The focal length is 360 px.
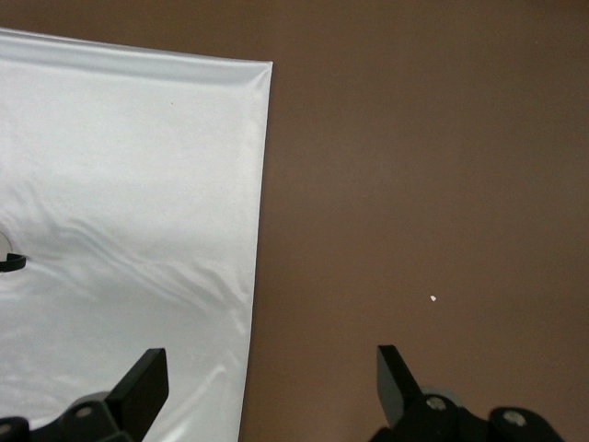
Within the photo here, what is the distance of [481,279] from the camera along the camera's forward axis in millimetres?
600

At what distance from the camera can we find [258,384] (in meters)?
0.587

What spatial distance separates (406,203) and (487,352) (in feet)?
0.970

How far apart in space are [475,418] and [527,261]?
1.979 ft

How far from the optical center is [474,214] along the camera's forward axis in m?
0.592

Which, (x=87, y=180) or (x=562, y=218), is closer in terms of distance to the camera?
(x=87, y=180)

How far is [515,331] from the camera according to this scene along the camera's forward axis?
61.0 centimetres

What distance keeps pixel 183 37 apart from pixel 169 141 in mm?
161

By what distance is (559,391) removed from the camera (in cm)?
62.3

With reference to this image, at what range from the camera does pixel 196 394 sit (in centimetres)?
57.8

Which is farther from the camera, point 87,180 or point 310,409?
point 310,409

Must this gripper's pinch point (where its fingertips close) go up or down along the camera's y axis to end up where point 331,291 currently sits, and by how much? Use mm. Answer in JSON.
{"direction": "down", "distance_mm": 53}

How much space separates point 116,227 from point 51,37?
0.301m

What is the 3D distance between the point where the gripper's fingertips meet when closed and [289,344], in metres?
0.446

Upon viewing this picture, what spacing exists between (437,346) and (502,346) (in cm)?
11.6

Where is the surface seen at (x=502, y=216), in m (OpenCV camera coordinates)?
(0.345, -0.009, 0.595)

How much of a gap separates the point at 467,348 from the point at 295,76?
0.536m

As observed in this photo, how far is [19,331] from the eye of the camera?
1.824 feet

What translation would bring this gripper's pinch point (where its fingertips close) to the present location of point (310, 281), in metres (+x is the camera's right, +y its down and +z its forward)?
(0.033, 0.036, 0.418)

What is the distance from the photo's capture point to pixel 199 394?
579 mm

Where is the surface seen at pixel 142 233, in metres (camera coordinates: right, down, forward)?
(-0.243, 0.017, 0.559)

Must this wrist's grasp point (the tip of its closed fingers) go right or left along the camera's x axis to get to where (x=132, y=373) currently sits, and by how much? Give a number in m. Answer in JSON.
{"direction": "left", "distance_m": 0.048}

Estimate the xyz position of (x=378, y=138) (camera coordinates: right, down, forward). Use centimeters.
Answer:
(13.2, -13.5, 57.4)

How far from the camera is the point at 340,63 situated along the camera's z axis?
0.562 metres

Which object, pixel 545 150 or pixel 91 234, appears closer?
pixel 91 234
